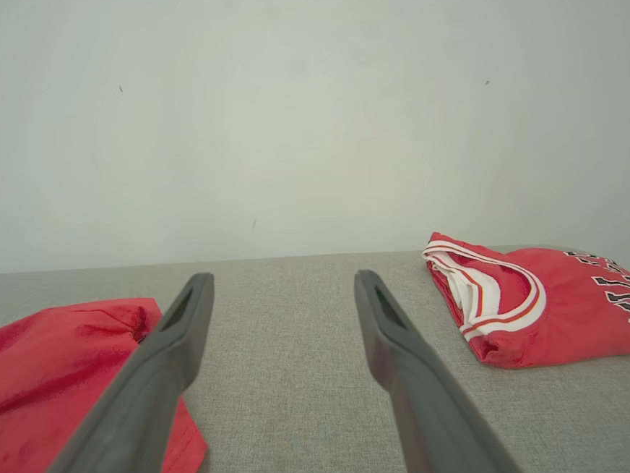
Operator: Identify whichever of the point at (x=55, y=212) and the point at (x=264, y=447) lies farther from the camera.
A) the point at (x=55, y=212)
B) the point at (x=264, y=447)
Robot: A
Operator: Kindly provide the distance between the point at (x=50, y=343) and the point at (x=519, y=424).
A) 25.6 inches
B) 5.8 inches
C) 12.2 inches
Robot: C
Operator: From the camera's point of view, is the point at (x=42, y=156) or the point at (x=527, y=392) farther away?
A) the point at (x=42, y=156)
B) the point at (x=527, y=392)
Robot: A
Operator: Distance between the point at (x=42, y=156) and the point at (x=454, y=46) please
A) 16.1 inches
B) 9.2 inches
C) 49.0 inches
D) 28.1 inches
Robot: D
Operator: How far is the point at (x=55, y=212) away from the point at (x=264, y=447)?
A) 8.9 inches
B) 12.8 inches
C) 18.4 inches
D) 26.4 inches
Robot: D
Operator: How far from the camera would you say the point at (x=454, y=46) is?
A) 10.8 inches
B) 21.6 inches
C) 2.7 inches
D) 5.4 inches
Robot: B
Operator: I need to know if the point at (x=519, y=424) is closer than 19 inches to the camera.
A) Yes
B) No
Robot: A
